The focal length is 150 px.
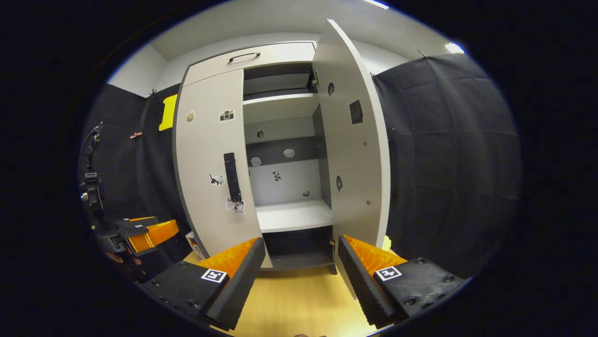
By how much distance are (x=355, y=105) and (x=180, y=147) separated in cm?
48.1

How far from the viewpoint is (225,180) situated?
0.41m

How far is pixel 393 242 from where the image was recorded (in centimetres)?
89.6

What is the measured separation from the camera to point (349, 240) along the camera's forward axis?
0.412ft

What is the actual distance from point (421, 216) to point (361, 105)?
1.02 metres

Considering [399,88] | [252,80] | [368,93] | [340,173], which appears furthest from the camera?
[399,88]

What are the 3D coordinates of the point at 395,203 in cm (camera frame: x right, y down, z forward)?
(73.2, 27.3, 94.7)

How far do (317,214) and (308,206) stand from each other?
0.10 metres

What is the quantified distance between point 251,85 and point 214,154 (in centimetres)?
42.7

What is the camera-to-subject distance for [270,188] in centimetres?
71.9

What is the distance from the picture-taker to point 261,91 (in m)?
0.65

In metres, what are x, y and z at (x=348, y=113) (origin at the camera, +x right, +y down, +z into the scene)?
(0.087, -0.119, 0.235)

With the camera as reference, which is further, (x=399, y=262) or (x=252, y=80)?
(x=252, y=80)

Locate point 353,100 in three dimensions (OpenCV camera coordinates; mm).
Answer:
(88, -131, 205)

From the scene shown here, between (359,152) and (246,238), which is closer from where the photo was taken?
(359,152)

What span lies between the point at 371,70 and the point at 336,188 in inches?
57.34

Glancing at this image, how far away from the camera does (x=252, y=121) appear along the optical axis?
649 millimetres

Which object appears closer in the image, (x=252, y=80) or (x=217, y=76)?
(x=217, y=76)

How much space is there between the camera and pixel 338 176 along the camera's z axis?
1.143 ft

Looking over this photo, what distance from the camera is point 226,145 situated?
15.54 inches

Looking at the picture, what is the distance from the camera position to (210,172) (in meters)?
0.40

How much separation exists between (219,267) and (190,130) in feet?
1.50

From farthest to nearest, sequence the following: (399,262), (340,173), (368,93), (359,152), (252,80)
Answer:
(252,80) → (340,173) → (359,152) → (368,93) → (399,262)
